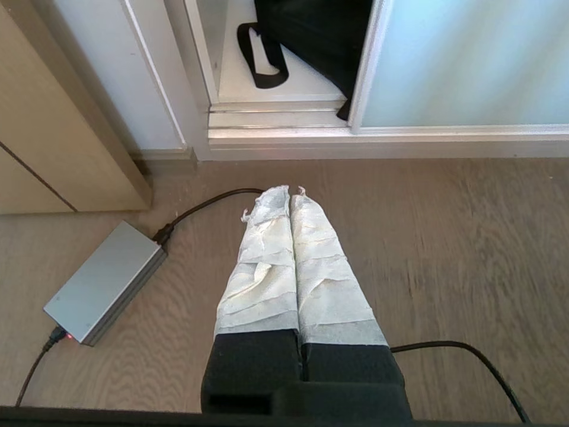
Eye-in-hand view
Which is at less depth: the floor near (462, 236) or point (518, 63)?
The nearer one is point (518, 63).
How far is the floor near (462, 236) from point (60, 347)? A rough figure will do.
My estimate is 808 mm.
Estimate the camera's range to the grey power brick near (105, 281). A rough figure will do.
The camera is 686 mm from the grey power brick near (105, 281).
